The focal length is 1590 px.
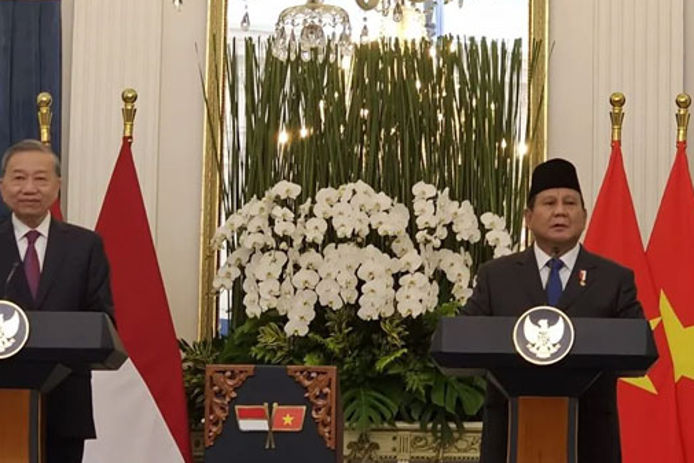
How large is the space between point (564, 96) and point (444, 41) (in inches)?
20.4

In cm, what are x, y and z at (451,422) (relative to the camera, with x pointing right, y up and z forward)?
(37, -67, 557)

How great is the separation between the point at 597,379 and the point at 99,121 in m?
2.86

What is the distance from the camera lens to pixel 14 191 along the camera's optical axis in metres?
4.11

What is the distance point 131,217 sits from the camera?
577 cm

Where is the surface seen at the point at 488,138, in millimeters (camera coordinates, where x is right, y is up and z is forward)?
(530, 350, 5984)

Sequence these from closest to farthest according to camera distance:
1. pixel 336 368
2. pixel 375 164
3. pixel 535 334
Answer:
1. pixel 535 334
2. pixel 336 368
3. pixel 375 164

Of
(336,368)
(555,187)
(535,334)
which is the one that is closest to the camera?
(535,334)

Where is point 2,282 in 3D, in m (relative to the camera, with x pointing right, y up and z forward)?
(-0.88, -0.13, 4.02)

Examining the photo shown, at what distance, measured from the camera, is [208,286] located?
6.02 m

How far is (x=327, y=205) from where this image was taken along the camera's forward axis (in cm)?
547

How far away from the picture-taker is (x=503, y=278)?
4.12 meters

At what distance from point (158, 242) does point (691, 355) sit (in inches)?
80.1

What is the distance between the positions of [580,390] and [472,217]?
1983 millimetres

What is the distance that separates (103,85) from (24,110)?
327 millimetres

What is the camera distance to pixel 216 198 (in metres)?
6.08

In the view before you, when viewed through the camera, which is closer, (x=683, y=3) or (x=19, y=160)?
(x=19, y=160)

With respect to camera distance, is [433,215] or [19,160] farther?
[433,215]

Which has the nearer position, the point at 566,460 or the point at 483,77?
the point at 566,460

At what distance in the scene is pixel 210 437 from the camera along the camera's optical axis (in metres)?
4.99

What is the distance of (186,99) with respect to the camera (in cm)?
619

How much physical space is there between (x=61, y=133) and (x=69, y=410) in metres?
2.34

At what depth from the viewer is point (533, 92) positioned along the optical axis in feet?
20.0
